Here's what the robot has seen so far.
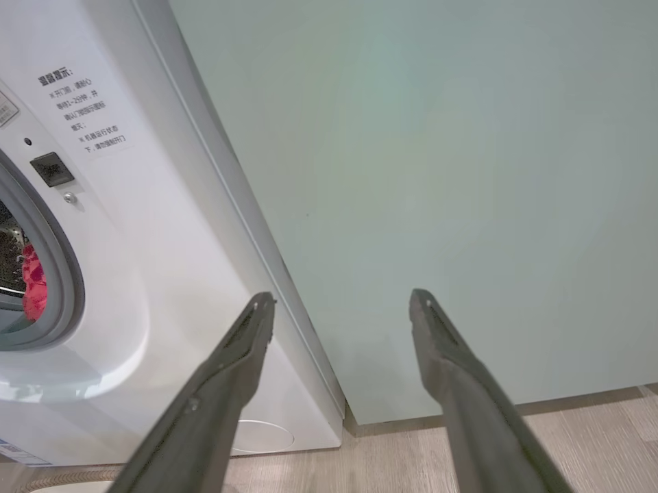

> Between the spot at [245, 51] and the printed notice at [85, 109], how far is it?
0.102 meters.
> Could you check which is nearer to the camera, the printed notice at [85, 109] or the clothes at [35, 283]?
The printed notice.
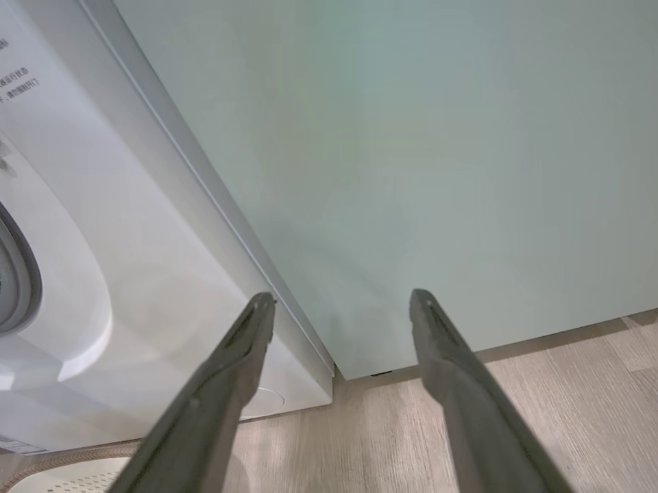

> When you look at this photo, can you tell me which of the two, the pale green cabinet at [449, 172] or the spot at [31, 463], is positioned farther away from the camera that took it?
The spot at [31, 463].
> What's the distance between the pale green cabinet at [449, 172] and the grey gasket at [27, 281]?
0.379 meters.
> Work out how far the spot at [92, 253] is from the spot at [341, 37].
0.239 meters.
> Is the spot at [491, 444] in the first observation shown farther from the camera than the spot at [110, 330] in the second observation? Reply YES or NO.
NO.
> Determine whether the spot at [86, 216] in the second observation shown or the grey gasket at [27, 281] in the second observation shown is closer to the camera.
The spot at [86, 216] in the second observation shown.
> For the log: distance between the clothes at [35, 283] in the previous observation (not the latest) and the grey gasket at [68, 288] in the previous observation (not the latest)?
0.119 meters.
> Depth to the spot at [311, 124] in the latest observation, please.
0.209 meters.
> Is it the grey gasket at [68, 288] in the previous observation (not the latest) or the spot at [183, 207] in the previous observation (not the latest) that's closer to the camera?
The spot at [183, 207] in the previous observation (not the latest).
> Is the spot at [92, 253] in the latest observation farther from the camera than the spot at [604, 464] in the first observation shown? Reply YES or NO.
NO.
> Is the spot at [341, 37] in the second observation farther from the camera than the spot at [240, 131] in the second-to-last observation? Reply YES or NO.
NO.
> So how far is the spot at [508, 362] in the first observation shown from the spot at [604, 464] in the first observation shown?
0.224 meters.
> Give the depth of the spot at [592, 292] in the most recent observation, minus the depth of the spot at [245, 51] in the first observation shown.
0.167 meters.
